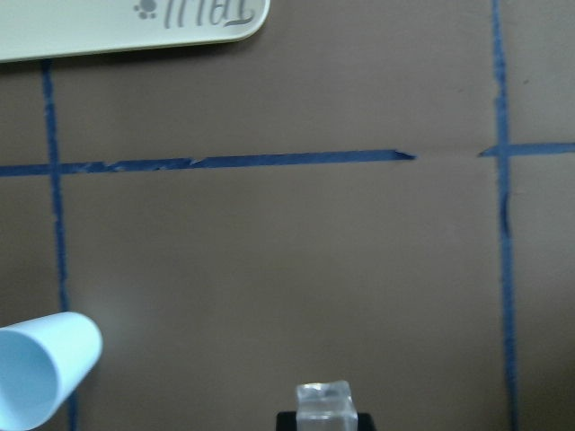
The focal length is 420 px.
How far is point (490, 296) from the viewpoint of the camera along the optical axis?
0.36 meters

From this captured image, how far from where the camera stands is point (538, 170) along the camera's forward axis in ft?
1.16

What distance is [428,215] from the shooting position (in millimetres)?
359

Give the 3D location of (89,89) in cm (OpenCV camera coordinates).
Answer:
(-17.8, -11.1, 37.0)

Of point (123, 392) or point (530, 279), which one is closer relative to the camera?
point (530, 279)

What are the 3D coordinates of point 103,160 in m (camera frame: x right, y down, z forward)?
(-0.166, -0.048, 0.372)

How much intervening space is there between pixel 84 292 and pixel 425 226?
1.022 ft

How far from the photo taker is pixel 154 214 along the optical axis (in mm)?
372

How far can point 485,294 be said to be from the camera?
35.9 centimetres

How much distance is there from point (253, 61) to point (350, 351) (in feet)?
0.88

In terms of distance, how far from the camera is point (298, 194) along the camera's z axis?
1.195ft

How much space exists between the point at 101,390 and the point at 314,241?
239 mm

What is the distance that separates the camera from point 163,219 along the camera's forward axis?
0.37 metres

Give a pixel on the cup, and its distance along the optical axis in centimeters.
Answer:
(36, 382), 35.4 centimeters

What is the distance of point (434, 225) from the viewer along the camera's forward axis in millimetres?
359

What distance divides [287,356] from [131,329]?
5.64 inches

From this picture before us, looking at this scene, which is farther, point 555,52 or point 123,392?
point 123,392
